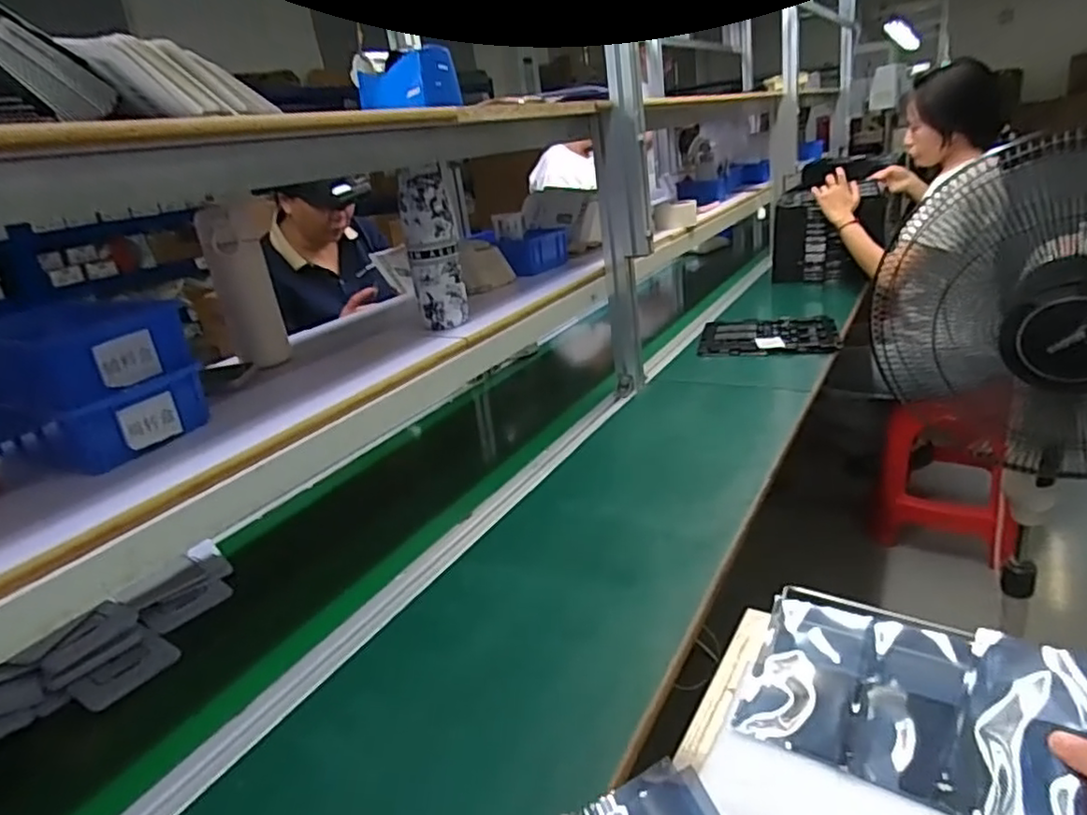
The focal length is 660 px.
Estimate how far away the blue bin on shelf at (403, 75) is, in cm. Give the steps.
Endpoints: (355, 78), (457, 74)
True size ≈ 16.1 cm
Size in the image = sqrt((457 - 355)^2 + (78 - 74)^2) = 102 px
Distance = focal length * true size / size in the image = 660 * 16.1 / 102 = 104.2 cm
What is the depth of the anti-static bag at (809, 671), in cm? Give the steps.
Endpoints: (833, 606), (787, 750)
True size ≈ 12.9 cm
Size in the image = sqrt((833 - 787)^2 + (750 - 606)^2) = 151 px
Distance = focal length * true size / size in the image = 660 * 12.9 / 151 = 56.4 cm
